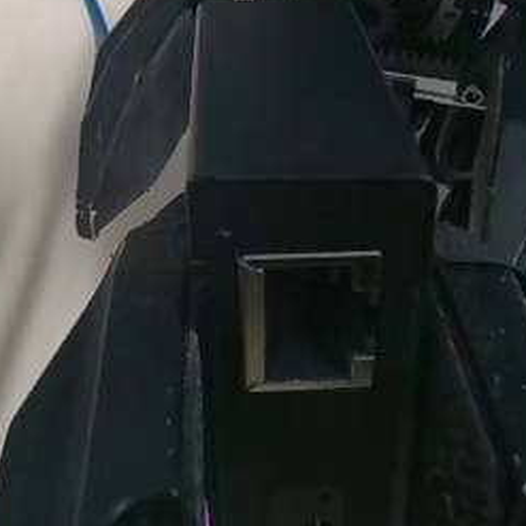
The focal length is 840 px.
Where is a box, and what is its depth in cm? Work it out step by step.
Location: (301, 348)
Edge pixels: (194, 321), (418, 321)
Apparent span = 418 - 194 = 224 px
Physical span ≈ 2.0 cm
Distance from the camera = focal length · physical span / apparent span = 840 · 2.0 / 224 = 7.5 cm
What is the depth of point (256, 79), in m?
0.091
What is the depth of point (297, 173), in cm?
7.1
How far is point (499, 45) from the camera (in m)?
0.155
